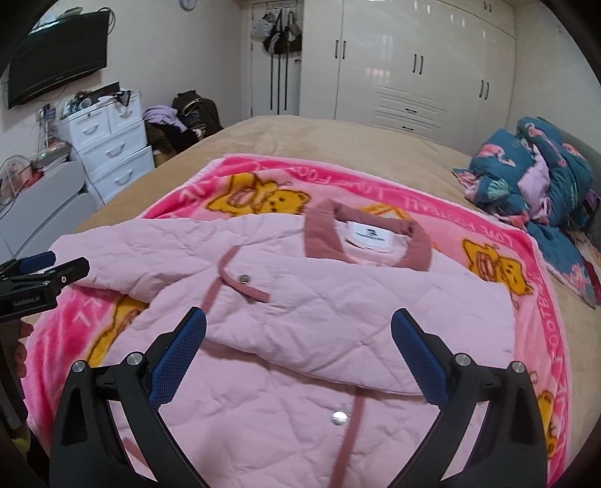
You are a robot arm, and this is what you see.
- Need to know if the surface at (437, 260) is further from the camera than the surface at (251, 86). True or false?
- False.
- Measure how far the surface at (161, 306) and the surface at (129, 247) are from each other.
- Best guess: 15.6 centimeters.
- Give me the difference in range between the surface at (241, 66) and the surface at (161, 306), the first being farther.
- by 214.7 centimeters
